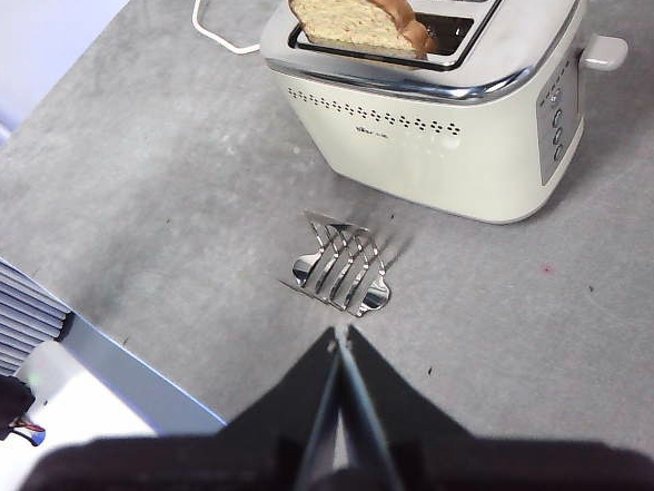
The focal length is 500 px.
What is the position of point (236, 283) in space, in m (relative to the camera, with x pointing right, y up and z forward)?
(-0.100, -0.042, 0.559)

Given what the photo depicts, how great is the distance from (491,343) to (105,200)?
561 mm

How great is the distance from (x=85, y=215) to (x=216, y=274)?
0.271 m

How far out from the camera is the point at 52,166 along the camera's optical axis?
0.817m

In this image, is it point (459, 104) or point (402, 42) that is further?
point (402, 42)

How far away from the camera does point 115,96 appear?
84.7 centimetres

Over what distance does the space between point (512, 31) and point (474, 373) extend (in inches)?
10.32

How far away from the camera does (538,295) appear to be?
16.69 inches

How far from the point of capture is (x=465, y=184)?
416mm

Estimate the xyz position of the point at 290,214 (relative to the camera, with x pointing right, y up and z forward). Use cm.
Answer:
(-4.1, 3.6, 57.6)

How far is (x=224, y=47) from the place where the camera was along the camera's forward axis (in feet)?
2.608

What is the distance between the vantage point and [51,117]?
89.5cm

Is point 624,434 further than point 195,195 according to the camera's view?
No

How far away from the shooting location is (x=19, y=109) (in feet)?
4.636

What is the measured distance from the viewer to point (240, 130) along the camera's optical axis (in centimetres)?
68.1

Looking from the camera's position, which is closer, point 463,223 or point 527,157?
point 527,157

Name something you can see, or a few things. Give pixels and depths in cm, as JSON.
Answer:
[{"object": "toaster", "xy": [444, 144], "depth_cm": 37.7}, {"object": "side lever", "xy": [605, 51], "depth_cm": 35.0}]

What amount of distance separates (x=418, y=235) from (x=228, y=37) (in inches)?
19.98
